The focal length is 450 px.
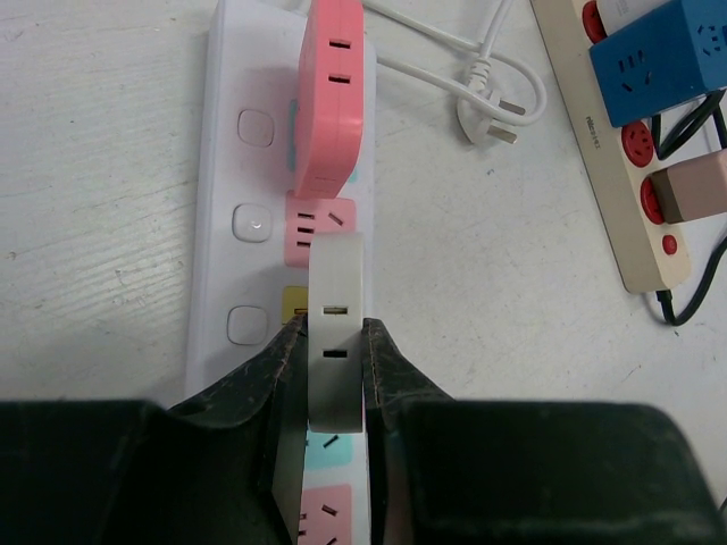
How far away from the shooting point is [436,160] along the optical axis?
0.274 metres

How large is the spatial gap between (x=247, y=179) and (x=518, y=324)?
198 mm

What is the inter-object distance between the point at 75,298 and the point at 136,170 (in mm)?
60

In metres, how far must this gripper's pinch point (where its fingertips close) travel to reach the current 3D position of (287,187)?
0.078

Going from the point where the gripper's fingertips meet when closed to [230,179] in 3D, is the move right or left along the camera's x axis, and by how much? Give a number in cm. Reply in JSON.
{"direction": "left", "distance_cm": 4.8}

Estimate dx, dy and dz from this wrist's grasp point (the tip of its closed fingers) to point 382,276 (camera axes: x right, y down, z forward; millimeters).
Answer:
(20, -17, 98)

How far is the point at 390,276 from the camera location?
0.250m

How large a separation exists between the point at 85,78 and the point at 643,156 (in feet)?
1.174

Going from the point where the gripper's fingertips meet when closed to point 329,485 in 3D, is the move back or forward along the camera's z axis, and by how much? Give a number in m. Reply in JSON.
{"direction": "forward", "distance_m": 0.035}

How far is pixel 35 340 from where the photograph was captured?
17.1 centimetres

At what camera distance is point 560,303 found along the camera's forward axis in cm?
31.3

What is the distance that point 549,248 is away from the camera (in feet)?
1.032

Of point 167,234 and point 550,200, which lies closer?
point 167,234

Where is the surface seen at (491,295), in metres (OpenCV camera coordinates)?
(0.087, 0.012, 0.283)

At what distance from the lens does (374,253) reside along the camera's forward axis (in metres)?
0.246

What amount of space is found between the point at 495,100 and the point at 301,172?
0.614 ft

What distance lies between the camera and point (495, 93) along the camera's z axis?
0.289 metres

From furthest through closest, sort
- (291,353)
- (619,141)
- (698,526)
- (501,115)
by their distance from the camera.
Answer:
(619,141) > (501,115) > (291,353) > (698,526)

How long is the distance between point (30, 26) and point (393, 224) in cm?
18.7

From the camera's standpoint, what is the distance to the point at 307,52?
0.526 ft

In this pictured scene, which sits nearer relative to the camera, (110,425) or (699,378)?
(110,425)

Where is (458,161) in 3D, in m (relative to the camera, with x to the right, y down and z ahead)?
(0.066, -0.073, 0.283)

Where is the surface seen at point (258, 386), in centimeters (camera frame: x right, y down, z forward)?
(-1.9, 2.1, 8.7)

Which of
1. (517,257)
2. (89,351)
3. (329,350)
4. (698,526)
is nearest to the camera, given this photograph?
(698,526)

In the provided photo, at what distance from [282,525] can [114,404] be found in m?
0.053

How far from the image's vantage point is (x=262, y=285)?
0.190m

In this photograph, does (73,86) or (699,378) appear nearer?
(73,86)
